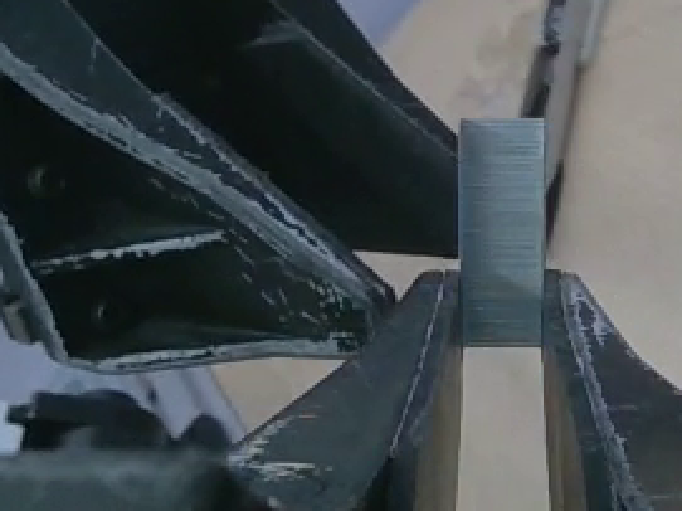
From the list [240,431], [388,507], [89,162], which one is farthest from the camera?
[240,431]

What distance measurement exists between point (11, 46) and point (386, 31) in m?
0.628

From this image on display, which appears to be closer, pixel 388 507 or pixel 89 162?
pixel 388 507

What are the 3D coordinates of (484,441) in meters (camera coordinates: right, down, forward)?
(0.075, 0.096, 0.514)

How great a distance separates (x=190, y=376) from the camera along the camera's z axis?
0.703 m

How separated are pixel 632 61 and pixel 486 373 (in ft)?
0.679

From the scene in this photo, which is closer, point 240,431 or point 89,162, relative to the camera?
point 89,162

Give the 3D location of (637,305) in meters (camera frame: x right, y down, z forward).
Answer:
(0.150, 0.026, 0.488)

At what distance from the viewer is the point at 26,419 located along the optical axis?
494 mm

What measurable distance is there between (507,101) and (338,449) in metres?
0.570

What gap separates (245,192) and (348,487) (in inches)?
4.35

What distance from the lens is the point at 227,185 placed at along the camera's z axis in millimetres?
179

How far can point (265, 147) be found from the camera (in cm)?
23.1

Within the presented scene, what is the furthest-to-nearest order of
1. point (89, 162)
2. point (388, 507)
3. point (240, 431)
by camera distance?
point (240, 431)
point (89, 162)
point (388, 507)

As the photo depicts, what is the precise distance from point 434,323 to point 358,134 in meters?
0.093

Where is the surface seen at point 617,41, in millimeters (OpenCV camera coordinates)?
(171, -132, 589)

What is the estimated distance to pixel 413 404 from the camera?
0.094 m

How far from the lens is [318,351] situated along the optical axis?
18.3 centimetres

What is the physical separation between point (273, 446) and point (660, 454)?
3.2 cm

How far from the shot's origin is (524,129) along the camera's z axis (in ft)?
0.459

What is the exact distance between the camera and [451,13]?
0.718 m

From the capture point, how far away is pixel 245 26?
21.8 cm
